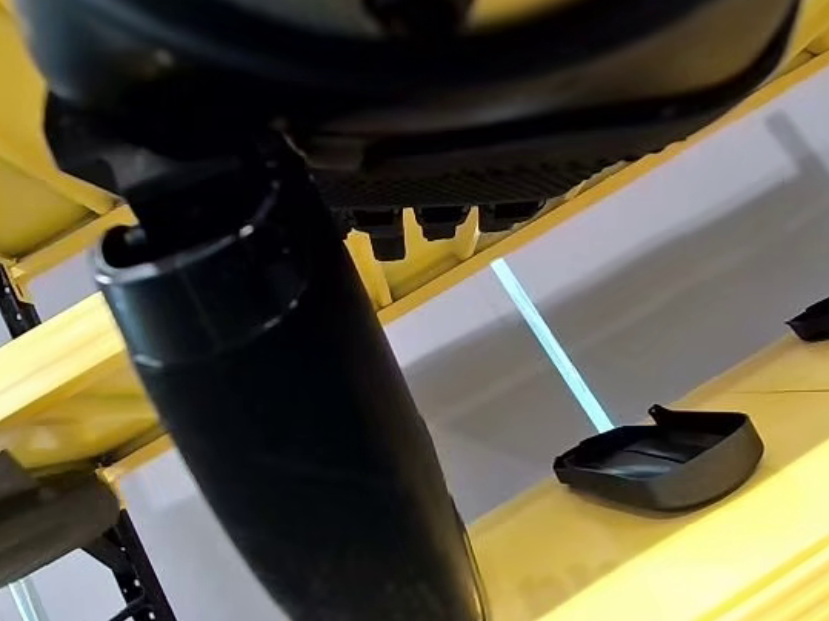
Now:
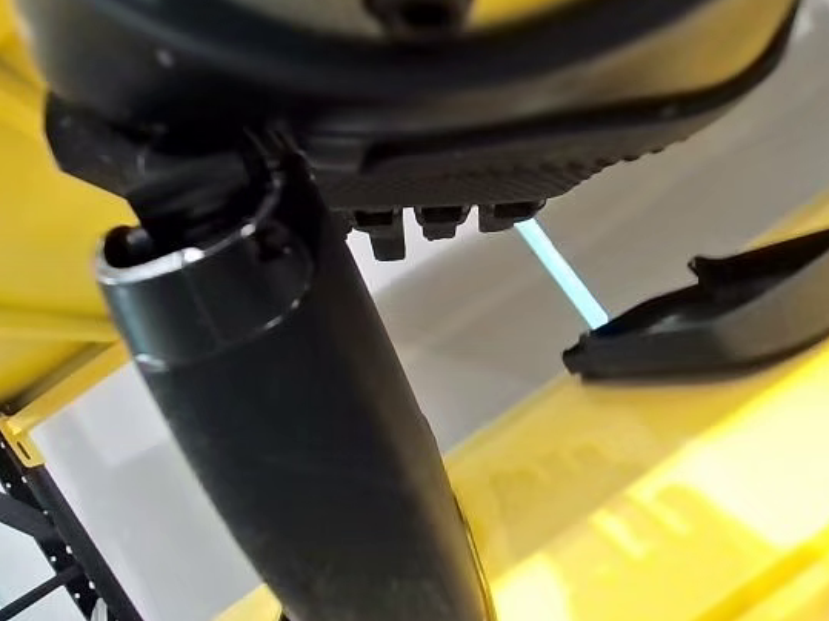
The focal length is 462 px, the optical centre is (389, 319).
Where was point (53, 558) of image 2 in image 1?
[125, 590]
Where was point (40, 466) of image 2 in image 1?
[124, 510]
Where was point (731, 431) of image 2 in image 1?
[651, 558]
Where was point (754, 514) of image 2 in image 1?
[647, 618]
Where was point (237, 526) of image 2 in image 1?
on the gripper
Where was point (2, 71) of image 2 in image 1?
hidden
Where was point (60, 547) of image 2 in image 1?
[131, 580]
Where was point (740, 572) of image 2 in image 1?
out of view
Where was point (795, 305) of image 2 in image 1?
[700, 476]
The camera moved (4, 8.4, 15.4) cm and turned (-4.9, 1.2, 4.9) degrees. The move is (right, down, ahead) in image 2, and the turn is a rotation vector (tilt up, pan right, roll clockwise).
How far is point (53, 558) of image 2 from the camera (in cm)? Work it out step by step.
Same point in image 1: (125, 590)
Lens distortion: small
With the camera's turn undone = (125, 590) rotated by (4.9, -1.2, -4.9) degrees = (146, 563)
Parallax in x = 146 - 53 = 93 px
Pixels from centre = 146 - 389 = -243 px
Depth = (focal length × move right - pixels from centre × move ahead) / parallax = (462 × 4 - (-243) × 15.4) / 93 = (1848 - (-3742.2)) / 93 = 5590.2 / 93 = 60.1 cm
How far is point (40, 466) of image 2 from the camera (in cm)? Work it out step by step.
Same point in image 1: (124, 510)
Lens distortion: small
With the camera's turn undone = (124, 510) rotated by (4.9, -1.2, -4.9) degrees = (135, 489)
Parallax in x = 135 - 40 = 95 px
Pixels from centre = 135 - 389 = -254 px
Depth = (focal length × move right - pixels from centre × move ahead) / parallax = (462 × 4 - (-254) × 15.4) / 95 = (1848 - (-3911.6)) / 95 = 5759.6 / 95 = 60.6 cm
